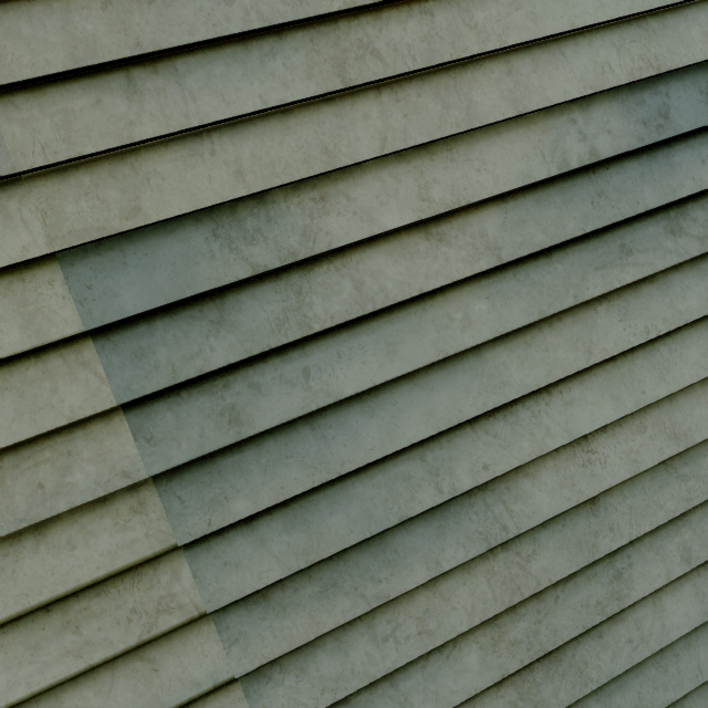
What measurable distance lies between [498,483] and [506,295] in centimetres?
72

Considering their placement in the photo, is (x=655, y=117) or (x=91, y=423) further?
(x=655, y=117)

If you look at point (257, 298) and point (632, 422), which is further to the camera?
point (632, 422)

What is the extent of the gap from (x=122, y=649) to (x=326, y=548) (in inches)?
27.9

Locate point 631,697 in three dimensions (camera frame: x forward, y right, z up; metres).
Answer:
(1.48, 1.16, -1.44)

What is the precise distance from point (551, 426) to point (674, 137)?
1318mm

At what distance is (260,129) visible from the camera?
1189mm

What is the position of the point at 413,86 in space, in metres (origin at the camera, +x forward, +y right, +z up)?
(1.28, 0.21, 0.96)

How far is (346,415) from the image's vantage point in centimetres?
126

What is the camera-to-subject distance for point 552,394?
1.40 metres

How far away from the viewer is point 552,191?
1.38 meters

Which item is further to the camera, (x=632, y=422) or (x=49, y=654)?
(x=632, y=422)

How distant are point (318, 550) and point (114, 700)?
0.78 metres

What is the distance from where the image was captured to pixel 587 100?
1.41 m

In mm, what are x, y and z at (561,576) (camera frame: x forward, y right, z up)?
(1406, 824, -885)

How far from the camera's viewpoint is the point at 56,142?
1078mm

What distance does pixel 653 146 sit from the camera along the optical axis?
4.80 feet

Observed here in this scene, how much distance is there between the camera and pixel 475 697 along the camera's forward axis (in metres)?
1.37

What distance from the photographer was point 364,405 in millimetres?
1269

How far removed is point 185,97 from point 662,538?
97.5 inches

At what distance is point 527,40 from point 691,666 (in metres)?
2.67
